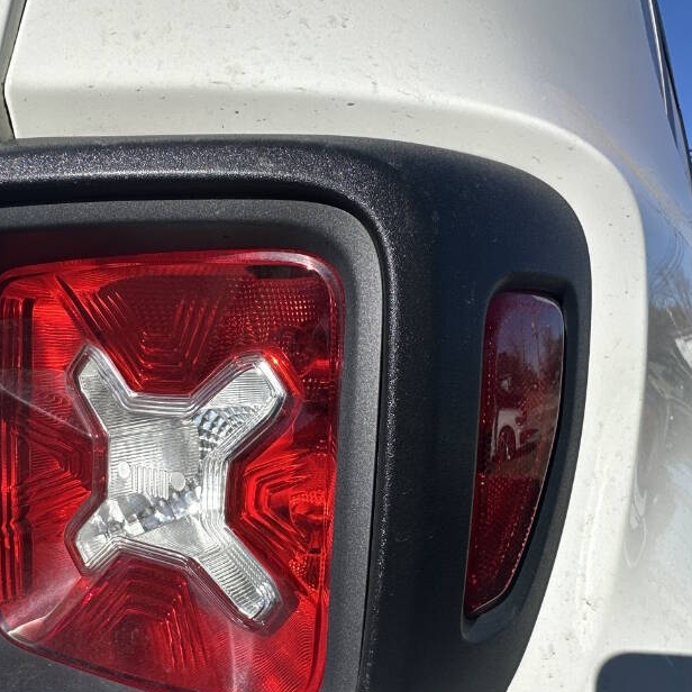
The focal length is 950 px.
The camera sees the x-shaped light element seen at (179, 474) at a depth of 38.1 cm.
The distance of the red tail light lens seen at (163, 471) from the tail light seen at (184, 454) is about 1.3 cm.
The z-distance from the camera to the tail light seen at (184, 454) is 37.8 cm.
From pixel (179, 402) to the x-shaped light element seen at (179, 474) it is 2.9 cm.
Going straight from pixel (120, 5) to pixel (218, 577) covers 22.3 cm.
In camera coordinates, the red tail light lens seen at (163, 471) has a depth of 38.4 cm.
